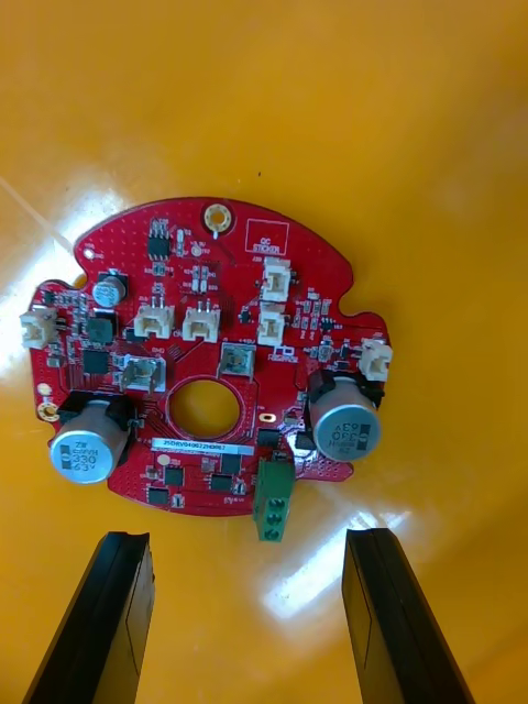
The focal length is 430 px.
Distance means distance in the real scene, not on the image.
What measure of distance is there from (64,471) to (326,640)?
106 mm

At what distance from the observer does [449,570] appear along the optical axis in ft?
0.448

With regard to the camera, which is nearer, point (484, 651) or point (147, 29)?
point (147, 29)

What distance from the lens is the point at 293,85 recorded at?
10.4cm

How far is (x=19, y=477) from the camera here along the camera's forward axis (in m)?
0.129

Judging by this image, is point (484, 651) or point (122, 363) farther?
point (484, 651)

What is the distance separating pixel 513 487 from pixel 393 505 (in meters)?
0.037

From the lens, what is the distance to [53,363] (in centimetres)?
10.8

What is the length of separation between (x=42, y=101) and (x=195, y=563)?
0.449ft

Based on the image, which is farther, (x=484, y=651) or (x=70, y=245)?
(x=484, y=651)

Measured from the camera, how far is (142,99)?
0.104m

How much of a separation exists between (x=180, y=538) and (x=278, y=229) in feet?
0.322

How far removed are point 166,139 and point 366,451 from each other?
0.294 feet

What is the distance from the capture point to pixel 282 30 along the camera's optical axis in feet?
0.331

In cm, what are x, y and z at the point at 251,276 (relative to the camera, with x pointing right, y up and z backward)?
(0.0, 1.5, -10.1)

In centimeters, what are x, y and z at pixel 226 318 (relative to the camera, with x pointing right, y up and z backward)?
(-0.7, 0.6, -10.5)

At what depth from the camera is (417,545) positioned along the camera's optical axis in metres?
0.134

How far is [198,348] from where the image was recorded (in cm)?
10.8

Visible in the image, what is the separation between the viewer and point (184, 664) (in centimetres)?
14.6

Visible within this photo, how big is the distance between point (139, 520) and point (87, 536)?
0.058 ft

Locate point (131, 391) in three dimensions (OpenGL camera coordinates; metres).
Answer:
(-0.032, -0.013, -0.113)
